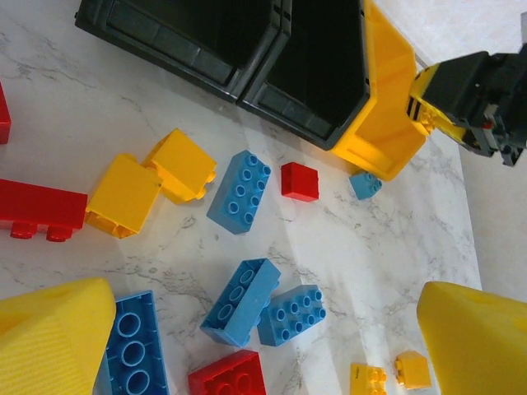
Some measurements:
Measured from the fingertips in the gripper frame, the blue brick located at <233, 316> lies 22 mm to the left, 104 mm down and 80 mm forward.
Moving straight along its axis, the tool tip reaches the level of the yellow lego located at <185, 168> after 129 mm.
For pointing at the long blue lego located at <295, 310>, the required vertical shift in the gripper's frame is down.
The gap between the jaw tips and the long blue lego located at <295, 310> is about 185 mm.
